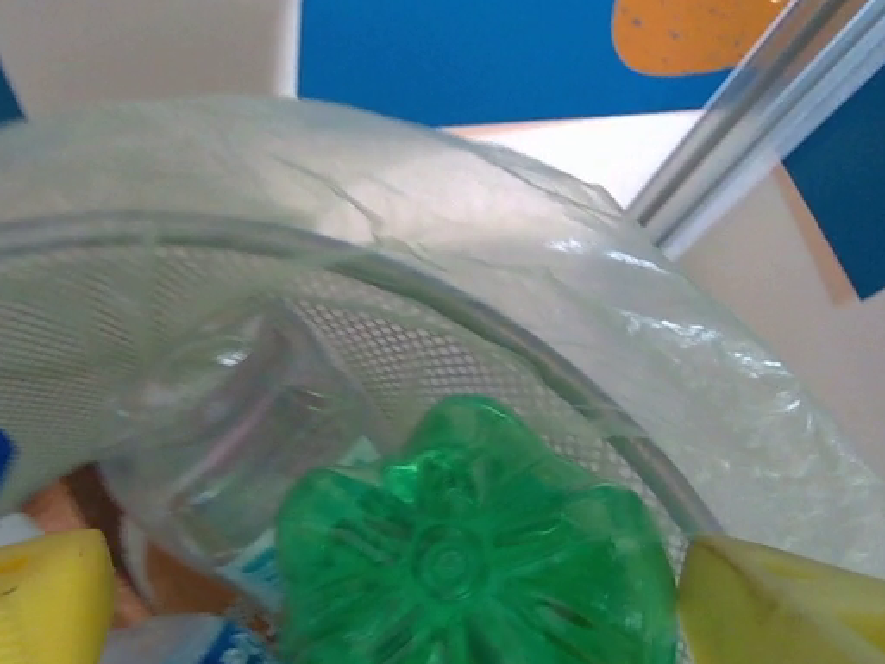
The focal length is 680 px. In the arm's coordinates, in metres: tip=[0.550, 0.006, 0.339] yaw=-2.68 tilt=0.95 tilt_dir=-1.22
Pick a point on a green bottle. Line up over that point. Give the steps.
Green bottle: at (466, 573)
Spot straight below the gripper: (384, 576)
Offset right in the picture ~ 0.012 m
Offset up in the picture ~ 0.000 m
Picture right, in the arm's axes = (cos(yaw), sin(yaw)) = (cos(-2.68), sin(-2.68)) = (-0.895, -0.445)
Picture up, in the arm's axes = (-sin(yaw), cos(yaw)) = (0.445, -0.895)
Move = offset right * picture right + offset up * picture up = 0.012 * (-0.895, -0.445) + 0.000 * (0.445, -0.895) = (-0.011, -0.005) m
New position = tip + move = (0.550, 0.006) + (-0.011, -0.005) = (0.539, 0.001) m
Distance to move = sqrt((-0.011)**2 + (-0.005)**2) = 0.012 m
Already lined up (within 0.02 m)? 0.012 < 0.02, so yes
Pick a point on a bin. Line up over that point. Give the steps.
Bin: at (356, 228)
Spot straight below the gripper: (384, 576)
Offset right in the picture ~ -0.006 m
Offset up in the picture ~ 0.069 m
Picture right, in the arm's axes = (cos(yaw), sin(yaw)) = (cos(-2.68), sin(-2.68)) = (-0.895, -0.445)
Picture up, in the arm's axes = (-sin(yaw), cos(yaw)) = (0.445, -0.895)
Move = offset right * picture right + offset up * picture up = -0.006 * (-0.895, -0.445) + 0.069 * (0.445, -0.895) = (0.036, -0.059) m
New position = tip + move = (0.550, 0.006) + (0.036, -0.059) = (0.586, -0.053) m
Distance to move = sqrt(0.036**2 + (-0.059)**2) = 0.069 m
Already lined up (within 0.02 m)? 0.069 >= 0.02, so no
